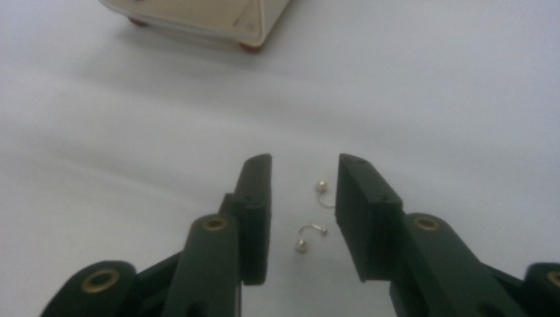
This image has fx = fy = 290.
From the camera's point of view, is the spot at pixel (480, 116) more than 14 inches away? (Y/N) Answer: N.
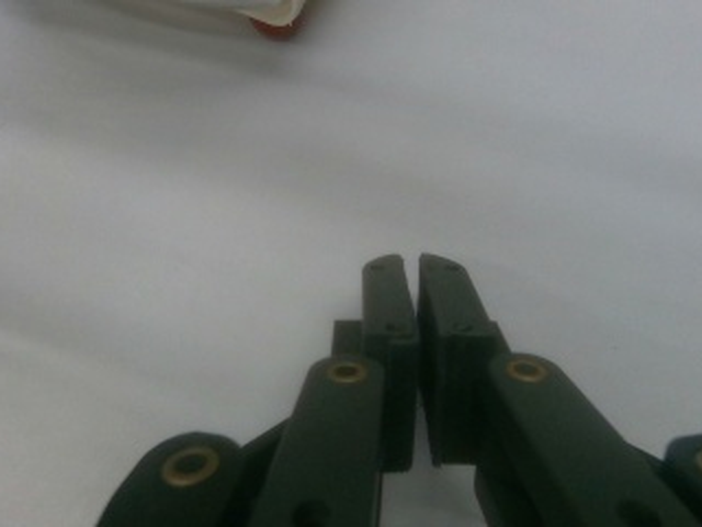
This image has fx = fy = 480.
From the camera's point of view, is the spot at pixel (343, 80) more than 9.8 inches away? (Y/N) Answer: N.
